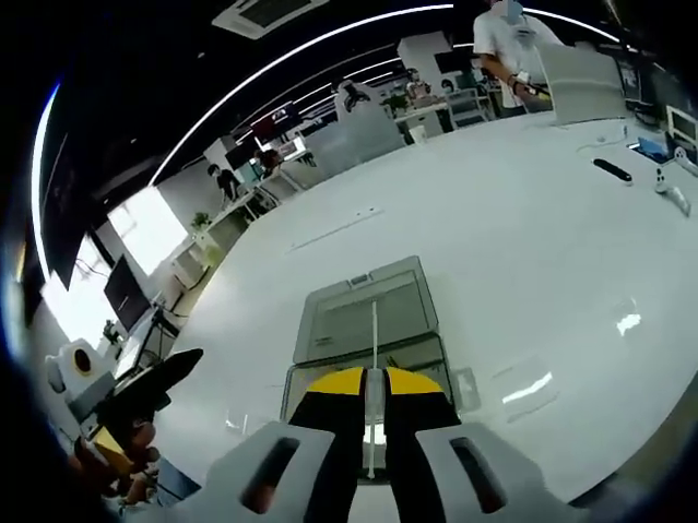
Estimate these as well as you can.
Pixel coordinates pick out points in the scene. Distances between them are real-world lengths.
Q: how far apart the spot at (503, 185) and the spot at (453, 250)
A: around 222 millimeters
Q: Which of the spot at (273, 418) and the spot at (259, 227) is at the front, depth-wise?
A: the spot at (273, 418)
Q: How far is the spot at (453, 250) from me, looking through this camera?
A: around 316 millimeters
